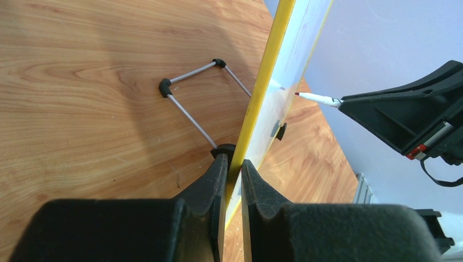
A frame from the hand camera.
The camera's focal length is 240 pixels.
- Estimate the distance between the camera and the marker at (333, 102). (Unit: cm) Roughly is fine.
- roughly 27 centimetres
- Relative to the hand, does the marker at (333, 102) fall on the left or right?
- right
